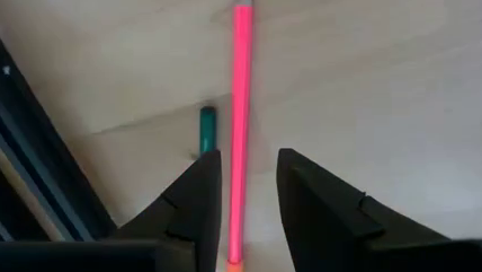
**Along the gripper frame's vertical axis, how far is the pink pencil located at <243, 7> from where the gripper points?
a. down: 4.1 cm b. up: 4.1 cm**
b. up: 4.1 cm

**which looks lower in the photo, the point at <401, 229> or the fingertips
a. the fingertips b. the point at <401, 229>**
b. the point at <401, 229>

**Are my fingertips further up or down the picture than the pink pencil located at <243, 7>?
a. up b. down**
b. down

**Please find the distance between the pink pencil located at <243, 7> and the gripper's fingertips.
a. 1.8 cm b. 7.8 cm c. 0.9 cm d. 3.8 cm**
b. 7.8 cm

